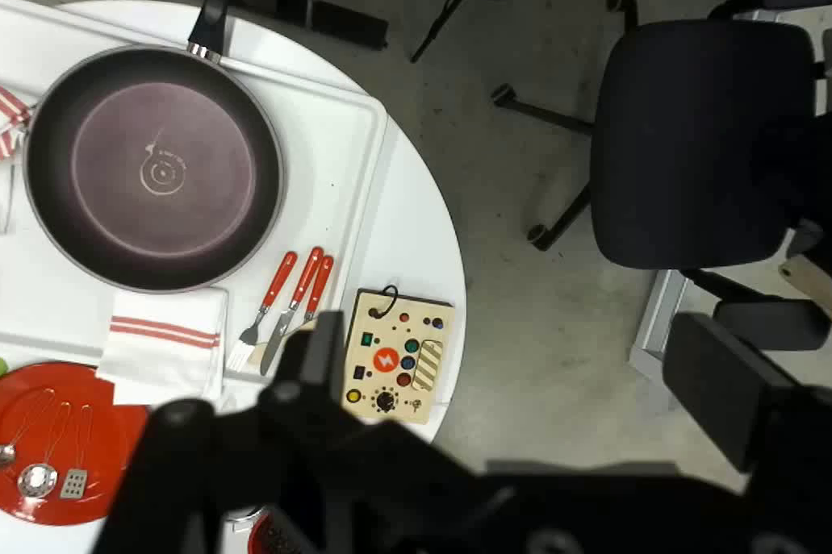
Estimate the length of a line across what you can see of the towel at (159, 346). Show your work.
Real size ≈ 16.1 cm
Edge pixels: (106, 346), (223, 346)
Size in the image = 223 - 106 = 117 px
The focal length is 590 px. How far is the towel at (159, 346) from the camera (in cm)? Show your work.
Distance from the camera = focal length · real size / size in the image = 590 · 16.1 / 117 = 81.2 cm
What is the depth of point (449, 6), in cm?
130.5
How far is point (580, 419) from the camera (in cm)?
178.5
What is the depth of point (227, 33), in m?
0.749
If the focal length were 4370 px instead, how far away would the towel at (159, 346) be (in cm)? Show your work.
Distance from the camera = focal length · real size / size in the image = 4370 · 16.1 / 117 = 601.3 cm
